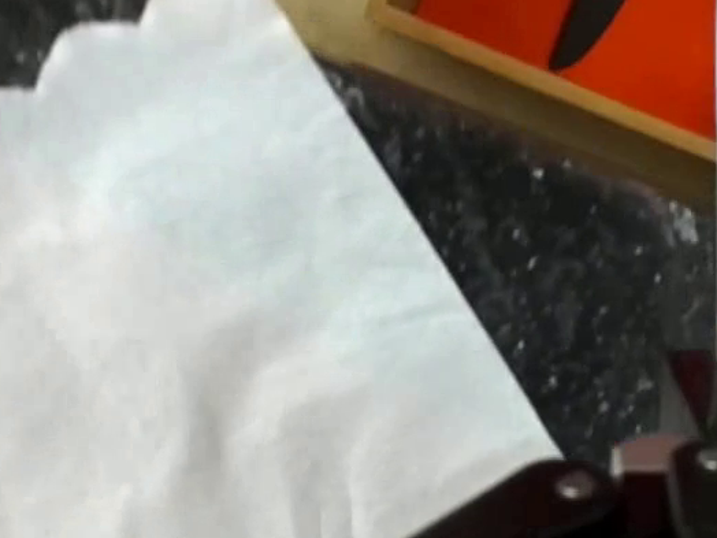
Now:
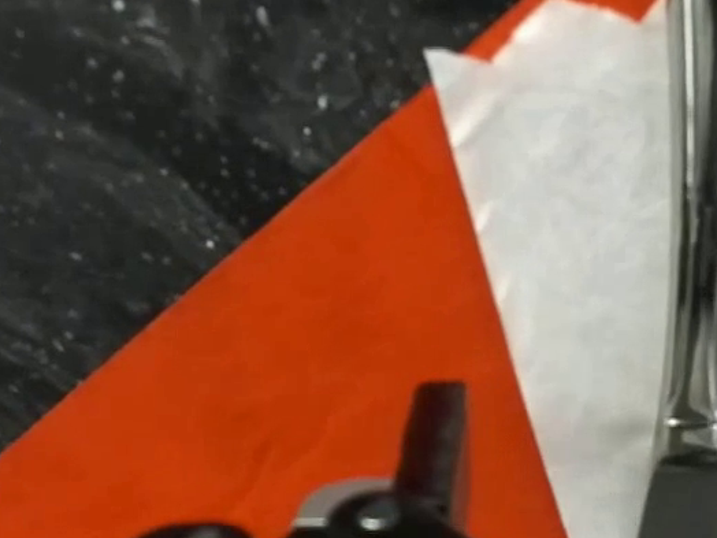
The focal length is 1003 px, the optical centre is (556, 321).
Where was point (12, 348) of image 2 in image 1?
out of view
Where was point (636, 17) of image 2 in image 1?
out of view
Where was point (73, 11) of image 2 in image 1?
out of view
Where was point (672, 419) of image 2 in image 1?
out of view
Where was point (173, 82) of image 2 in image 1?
out of view
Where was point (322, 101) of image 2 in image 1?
out of view
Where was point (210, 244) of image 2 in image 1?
out of view
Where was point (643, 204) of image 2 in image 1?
out of view
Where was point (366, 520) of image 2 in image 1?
on the gripper
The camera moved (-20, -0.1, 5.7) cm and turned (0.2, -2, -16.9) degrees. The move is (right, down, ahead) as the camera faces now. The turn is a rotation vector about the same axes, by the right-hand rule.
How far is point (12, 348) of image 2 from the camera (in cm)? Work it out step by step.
Same point in image 1: out of view, so can't triangulate
Depth ≈ 18.6 cm
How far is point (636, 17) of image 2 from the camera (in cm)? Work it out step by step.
Same point in image 1: out of view, so can't triangulate
Depth ≈ 16.5 cm
